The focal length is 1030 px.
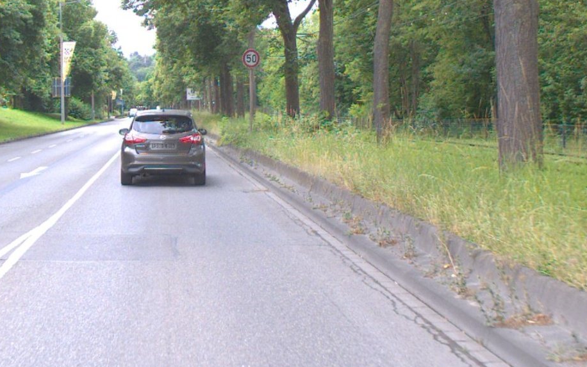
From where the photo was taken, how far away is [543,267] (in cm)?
768

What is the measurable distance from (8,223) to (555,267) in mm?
8453

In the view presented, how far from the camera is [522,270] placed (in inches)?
312

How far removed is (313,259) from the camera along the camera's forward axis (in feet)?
36.1

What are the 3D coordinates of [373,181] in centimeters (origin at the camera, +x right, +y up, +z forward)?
(100, 3, 1332)

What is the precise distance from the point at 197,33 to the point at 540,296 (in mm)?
56335

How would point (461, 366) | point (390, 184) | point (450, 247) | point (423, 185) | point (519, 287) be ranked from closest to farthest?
point (461, 366)
point (519, 287)
point (450, 247)
point (423, 185)
point (390, 184)

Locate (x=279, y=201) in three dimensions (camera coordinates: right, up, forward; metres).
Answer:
(-0.25, -0.29, 17.72)

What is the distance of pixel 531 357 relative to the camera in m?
6.42

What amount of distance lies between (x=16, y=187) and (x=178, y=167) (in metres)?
3.20

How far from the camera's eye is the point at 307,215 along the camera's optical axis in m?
15.3

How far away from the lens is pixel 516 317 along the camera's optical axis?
7.19 metres

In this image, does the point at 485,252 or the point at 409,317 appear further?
the point at 485,252

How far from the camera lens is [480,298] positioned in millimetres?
8039

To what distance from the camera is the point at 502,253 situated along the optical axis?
8.51 metres

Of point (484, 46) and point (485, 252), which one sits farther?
point (484, 46)

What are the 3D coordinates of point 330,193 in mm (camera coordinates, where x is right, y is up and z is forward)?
(564, -146, 16192)

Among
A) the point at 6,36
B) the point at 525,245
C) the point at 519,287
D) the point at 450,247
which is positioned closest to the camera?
the point at 519,287

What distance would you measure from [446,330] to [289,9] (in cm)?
3060

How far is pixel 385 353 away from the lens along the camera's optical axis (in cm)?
675

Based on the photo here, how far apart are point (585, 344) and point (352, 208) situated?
816cm

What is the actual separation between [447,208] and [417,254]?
590mm

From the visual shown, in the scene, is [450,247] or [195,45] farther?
[195,45]
